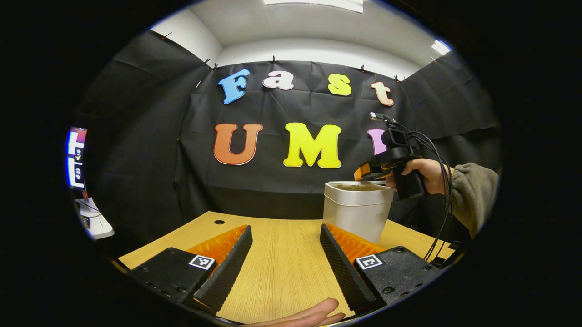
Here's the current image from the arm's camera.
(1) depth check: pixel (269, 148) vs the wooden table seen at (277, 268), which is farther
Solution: Pixel (269, 148).
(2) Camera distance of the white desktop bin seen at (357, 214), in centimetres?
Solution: Approx. 32.5 cm.
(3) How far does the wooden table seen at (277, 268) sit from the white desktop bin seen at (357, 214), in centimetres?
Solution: Approx. 27.8 cm.
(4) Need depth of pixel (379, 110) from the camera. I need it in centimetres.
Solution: Approx. 83.8 cm.
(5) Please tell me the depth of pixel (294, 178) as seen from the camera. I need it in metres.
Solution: Approx. 0.789 m.
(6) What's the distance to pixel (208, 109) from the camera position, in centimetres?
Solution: Approx. 75.9 cm.
